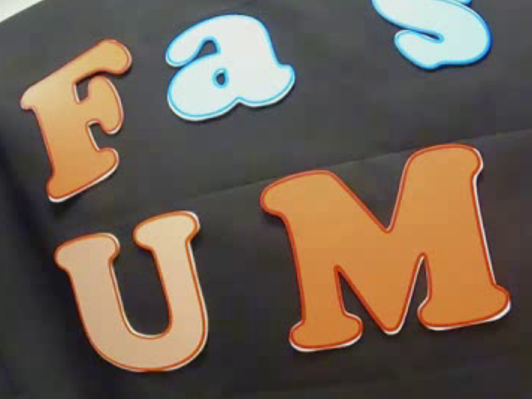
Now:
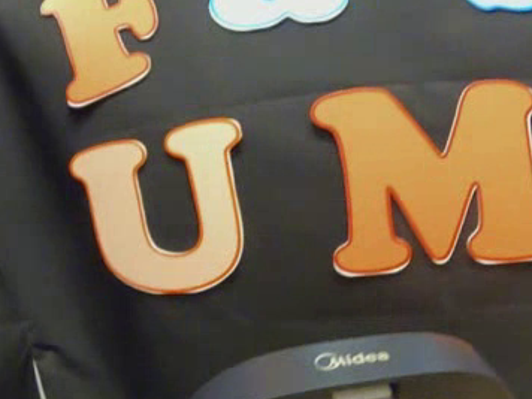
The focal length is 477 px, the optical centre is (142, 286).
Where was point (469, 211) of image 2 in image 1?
[418, 281]
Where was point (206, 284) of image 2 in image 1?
[179, 363]
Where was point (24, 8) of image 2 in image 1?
[7, 100]
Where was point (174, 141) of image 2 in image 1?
[141, 233]
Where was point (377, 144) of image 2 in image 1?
[323, 227]
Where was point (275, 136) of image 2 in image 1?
[231, 224]
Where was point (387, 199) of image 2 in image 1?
[336, 278]
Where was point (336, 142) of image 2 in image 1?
[286, 228]
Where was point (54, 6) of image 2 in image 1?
[32, 100]
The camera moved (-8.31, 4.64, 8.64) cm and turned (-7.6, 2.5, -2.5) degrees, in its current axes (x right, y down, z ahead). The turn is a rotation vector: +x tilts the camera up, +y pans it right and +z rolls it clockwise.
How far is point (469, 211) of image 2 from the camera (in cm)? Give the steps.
In image 1: (418, 281)
Lens distortion: too large to triangulate
Estimated depth ≈ 57.1 cm
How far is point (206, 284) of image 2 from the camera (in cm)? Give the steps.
In image 1: (179, 363)
Lens distortion: too large to triangulate
Estimated depth ≈ 80.4 cm
